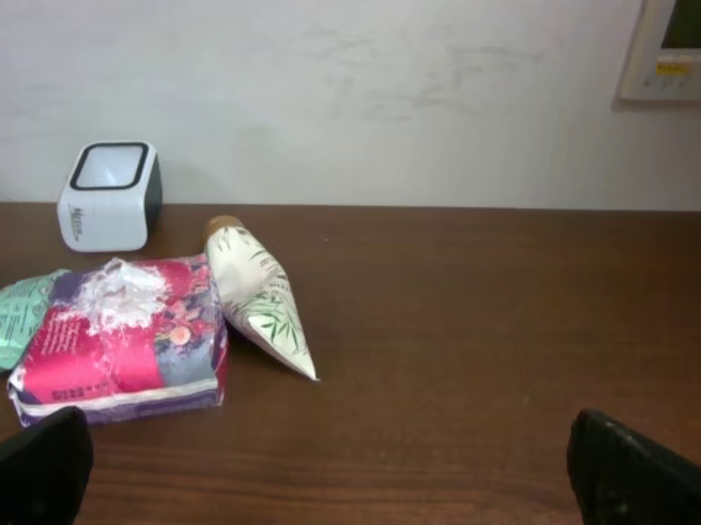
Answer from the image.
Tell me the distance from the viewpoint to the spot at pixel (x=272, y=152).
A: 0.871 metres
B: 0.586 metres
B
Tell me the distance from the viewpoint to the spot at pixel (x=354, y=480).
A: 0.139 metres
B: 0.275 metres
B
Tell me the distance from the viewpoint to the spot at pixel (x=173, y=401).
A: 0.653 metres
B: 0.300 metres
B
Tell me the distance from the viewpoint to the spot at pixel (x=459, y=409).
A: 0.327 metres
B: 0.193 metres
A
